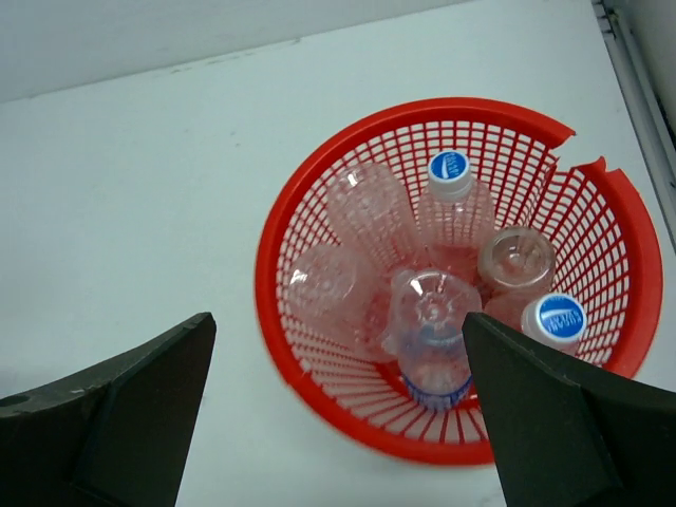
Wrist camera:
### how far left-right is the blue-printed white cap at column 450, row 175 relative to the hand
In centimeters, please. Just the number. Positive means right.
+7.7

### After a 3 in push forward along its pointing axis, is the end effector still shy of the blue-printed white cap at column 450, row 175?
yes

